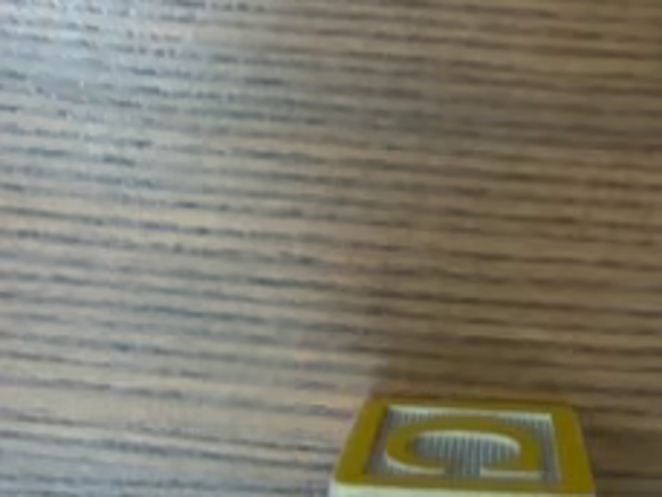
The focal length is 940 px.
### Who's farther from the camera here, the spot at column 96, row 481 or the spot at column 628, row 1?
the spot at column 96, row 481

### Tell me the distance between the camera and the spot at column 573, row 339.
about 12.6 centimetres

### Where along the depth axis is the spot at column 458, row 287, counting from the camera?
about 12.7 centimetres

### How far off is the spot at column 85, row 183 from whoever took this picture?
about 13.4 centimetres

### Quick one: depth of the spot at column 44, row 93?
about 13.2 centimetres

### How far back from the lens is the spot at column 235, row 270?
about 13.2 centimetres

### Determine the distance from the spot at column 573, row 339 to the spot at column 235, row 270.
about 4.7 centimetres

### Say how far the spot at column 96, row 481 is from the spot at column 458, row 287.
about 6.0 centimetres

